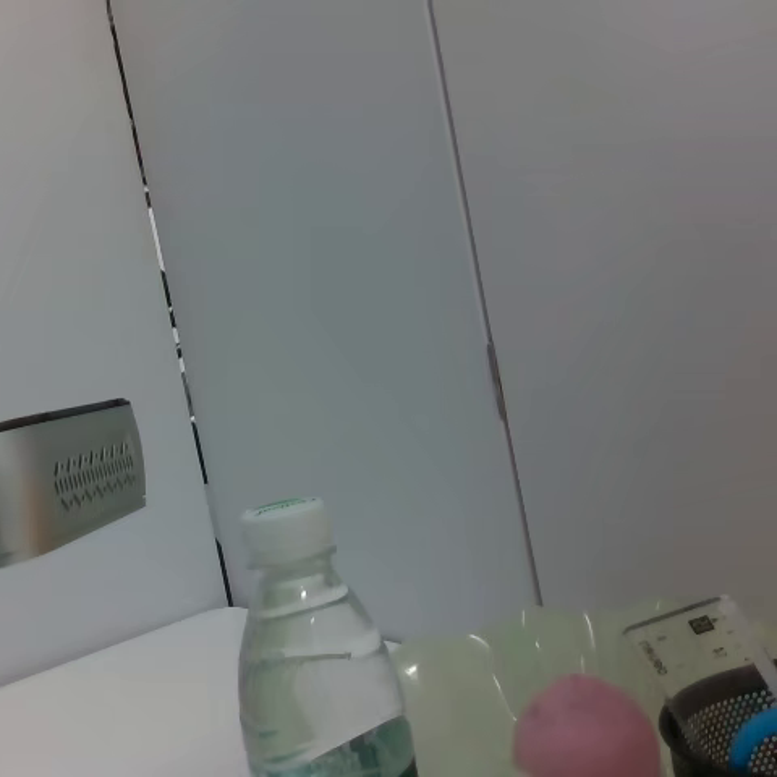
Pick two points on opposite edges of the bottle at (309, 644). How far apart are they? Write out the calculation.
Physical span ≈ 5.1 cm
Opposite edges: (240, 657), (379, 633)
Span in pixels = √((379 - 240)² + (657 - 633)²) = 141 px
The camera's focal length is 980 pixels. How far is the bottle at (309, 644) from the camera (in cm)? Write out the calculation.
Distance from the camera = focal length · physical span / span in pixels = 980 · 5.1 / 141 = 35.4 cm
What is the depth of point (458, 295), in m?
0.608
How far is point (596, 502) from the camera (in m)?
0.554
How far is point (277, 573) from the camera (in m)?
0.346
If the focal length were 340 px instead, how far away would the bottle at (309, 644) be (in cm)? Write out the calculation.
Distance from the camera = focal length · physical span / span in pixels = 340 · 5.1 / 141 = 12.3 cm
